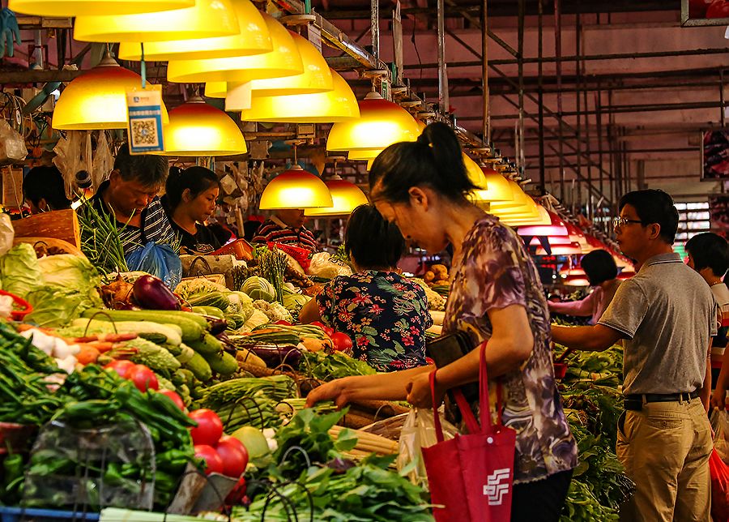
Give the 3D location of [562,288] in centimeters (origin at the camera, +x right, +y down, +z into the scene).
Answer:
(392, 54, 2073)

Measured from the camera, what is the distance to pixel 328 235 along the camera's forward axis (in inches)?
792

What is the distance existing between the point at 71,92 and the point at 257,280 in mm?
2189

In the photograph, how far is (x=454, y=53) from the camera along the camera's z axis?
557 inches

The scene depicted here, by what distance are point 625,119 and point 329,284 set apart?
15.3 meters

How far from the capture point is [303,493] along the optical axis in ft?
8.21

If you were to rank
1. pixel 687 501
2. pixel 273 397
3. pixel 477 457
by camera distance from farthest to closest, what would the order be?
pixel 687 501
pixel 273 397
pixel 477 457

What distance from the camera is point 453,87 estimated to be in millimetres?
16406

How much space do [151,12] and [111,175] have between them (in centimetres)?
305

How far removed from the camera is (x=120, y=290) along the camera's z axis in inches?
149

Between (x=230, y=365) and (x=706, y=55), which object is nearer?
(x=230, y=365)

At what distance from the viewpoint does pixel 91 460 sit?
2168 millimetres

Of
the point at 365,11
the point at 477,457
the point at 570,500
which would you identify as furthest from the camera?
the point at 365,11

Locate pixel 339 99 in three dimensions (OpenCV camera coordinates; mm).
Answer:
(-100, -653, 4230)

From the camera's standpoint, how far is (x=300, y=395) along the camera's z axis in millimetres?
3877

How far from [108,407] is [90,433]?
67 millimetres

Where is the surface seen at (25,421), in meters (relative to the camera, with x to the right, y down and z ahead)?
(-0.73, 0.34, 2.25)

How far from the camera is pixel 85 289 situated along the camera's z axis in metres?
3.48

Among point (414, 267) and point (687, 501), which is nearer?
point (687, 501)

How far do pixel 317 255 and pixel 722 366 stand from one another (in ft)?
9.94

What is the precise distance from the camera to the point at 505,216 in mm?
8445

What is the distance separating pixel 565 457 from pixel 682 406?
2.23 meters

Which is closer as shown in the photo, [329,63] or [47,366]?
[47,366]
